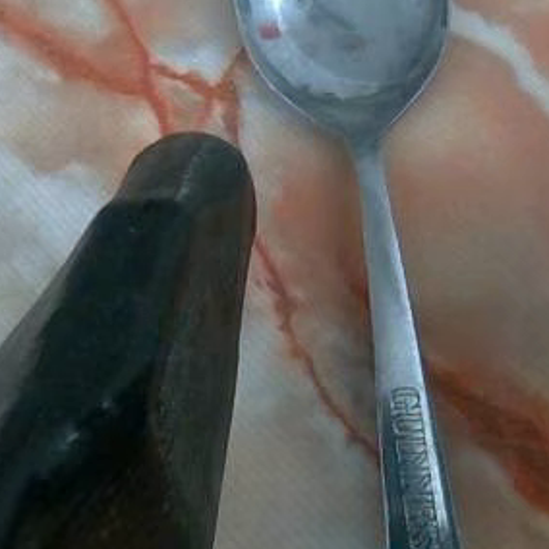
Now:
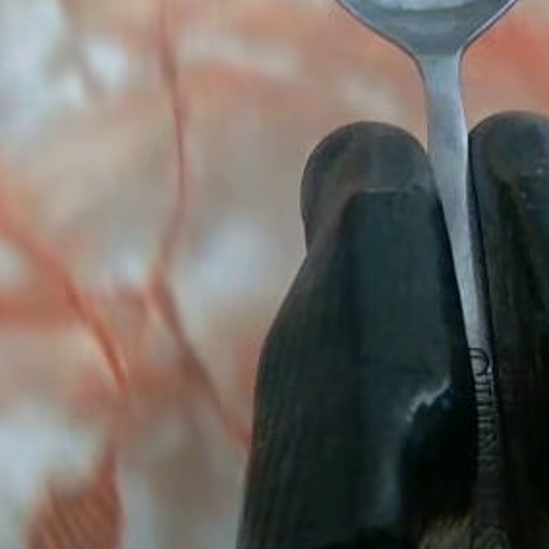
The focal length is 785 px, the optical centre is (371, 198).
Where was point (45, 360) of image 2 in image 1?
[105, 131]
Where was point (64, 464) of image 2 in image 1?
hidden
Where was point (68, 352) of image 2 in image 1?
[128, 130]
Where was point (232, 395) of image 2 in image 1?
[269, 219]
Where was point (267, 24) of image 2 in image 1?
out of view
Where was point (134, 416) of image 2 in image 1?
hidden
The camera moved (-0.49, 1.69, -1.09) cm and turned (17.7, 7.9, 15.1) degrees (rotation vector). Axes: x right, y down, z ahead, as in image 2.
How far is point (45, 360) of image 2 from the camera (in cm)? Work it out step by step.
Same point in image 1: (105, 131)
Lens distortion: small
With the camera's turn undone = (105, 131) rotated by (-17.7, -7.9, -15.1) degrees = (-10, 473)
Shift in y = 473 - 360 = 113 px
Pixels from centre = 473 - 198 = 275 px
Depth = (focal length * move down - pixels from centre * move ahead) / shift = (785 * 1.69 - 275 * (-1.09)) / 113 = (1326.65 - (-299.75)) / 113 = 1626.4 / 113 = 14.4 cm
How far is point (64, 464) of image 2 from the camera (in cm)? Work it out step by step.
Same point in image 1: hidden, so can't triangulate
Estimated depth: about 12.8 cm
